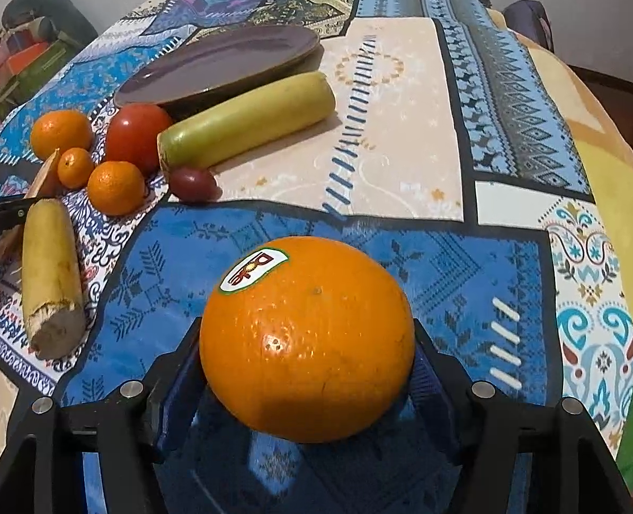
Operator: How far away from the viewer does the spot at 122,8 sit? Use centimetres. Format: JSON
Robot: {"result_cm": 96.3}
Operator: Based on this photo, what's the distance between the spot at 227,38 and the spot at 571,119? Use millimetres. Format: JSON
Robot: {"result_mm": 342}
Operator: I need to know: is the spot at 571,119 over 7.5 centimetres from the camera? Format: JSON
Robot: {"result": true}
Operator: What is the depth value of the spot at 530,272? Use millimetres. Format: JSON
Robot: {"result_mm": 121}
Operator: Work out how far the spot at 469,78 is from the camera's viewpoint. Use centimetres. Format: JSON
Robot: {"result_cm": 19.8}
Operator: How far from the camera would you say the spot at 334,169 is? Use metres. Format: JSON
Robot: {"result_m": 0.169}
